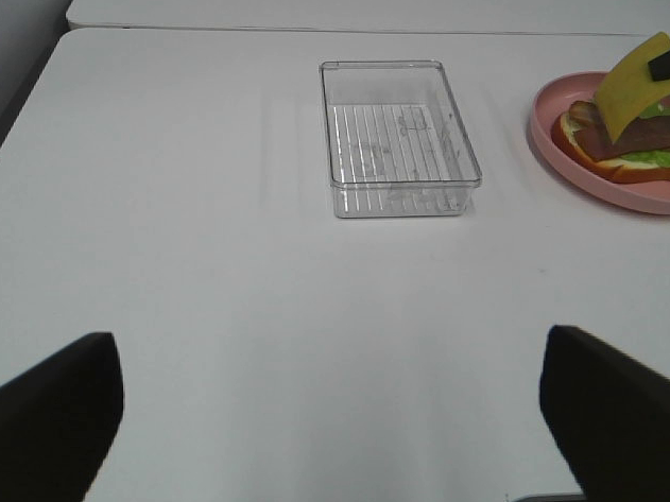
How much greater is the camera distance to pixel (72, 179) than to pixel (305, 459)? Give it in mm.

146 mm

What distance is pixel (12, 324) from the camera at? Give it in mm.

399 mm

Estimate how far from the lens pixel (289, 17) is. Give it in mm.

696 mm

Which is nearer in depth, pixel (538, 39) or pixel (447, 161)?

pixel (447, 161)

